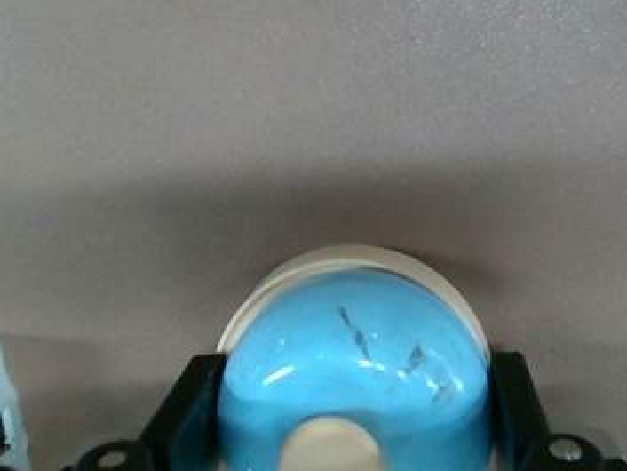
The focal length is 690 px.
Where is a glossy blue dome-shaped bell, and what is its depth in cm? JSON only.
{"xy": [356, 432], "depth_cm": 12.3}
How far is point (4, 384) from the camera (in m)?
0.167
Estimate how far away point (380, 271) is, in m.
0.146
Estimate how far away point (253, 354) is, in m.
0.135
